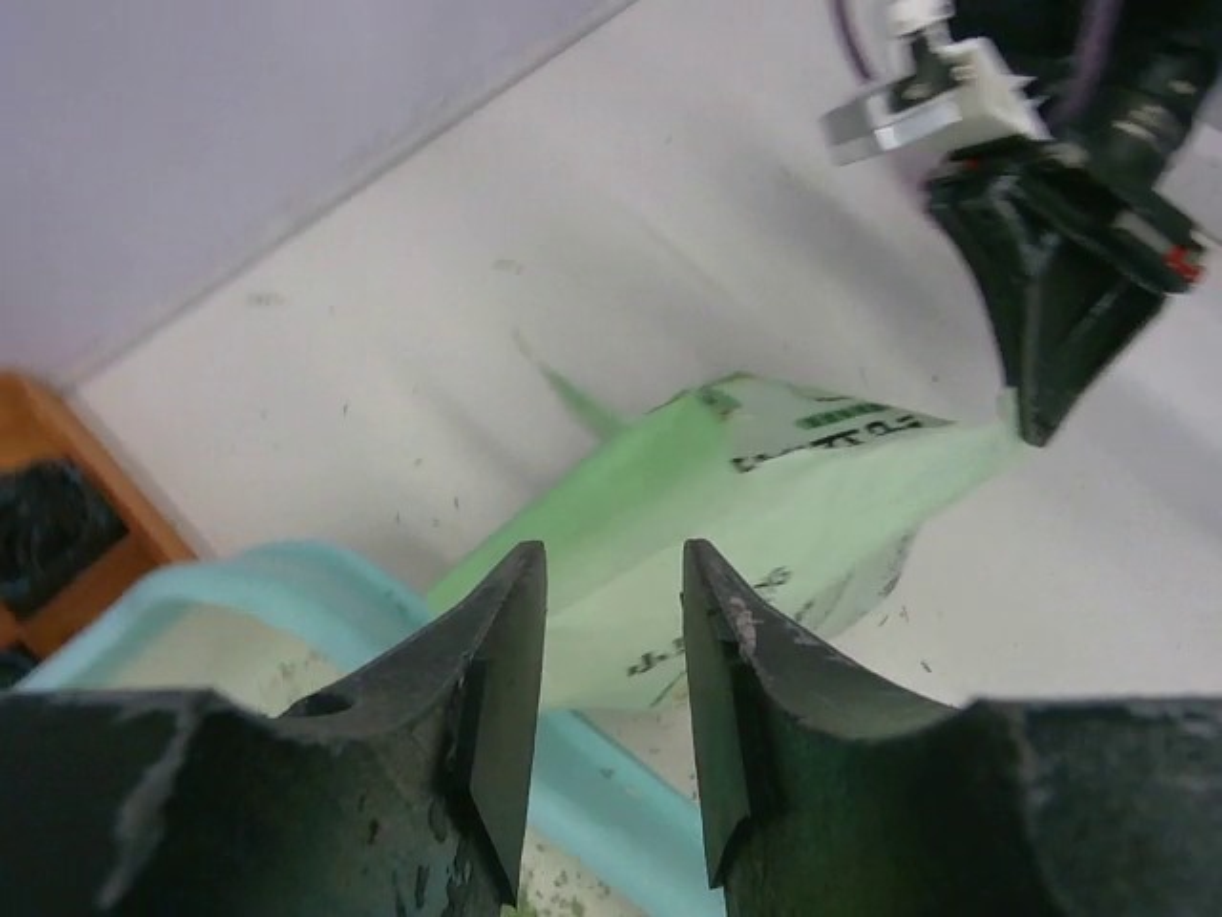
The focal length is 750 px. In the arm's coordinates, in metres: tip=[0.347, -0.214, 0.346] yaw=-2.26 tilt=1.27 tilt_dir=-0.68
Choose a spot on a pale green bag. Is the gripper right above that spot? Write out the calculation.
Pale green bag: pixel (812, 486)
Spot straight below the gripper: (648, 696)
Offset right in the picture ≈ 0.066 m
Offset up in the picture ≈ 0.054 m
Picture right, in the arm's axes = (cos(yaw), sin(yaw)) = (cos(-2.26), sin(-2.26)) = (-0.636, -0.772)
Picture up, in the arm's axes = (-sin(yaw), cos(yaw)) = (0.772, -0.636)
Move = offset right * picture right + offset up * picture up = 0.066 * (-0.636, -0.772) + 0.054 * (0.772, -0.636) = (0.000, -0.085) m
Goal = tip + move = (0.347, -0.214) + (0.000, -0.085) = (0.347, -0.299) m
Length of the move = sqrt(0.000^2 + (-0.085)^2) = 0.085 m
Lined up (within 0.02 m)? 0.085 >= 0.02, so no
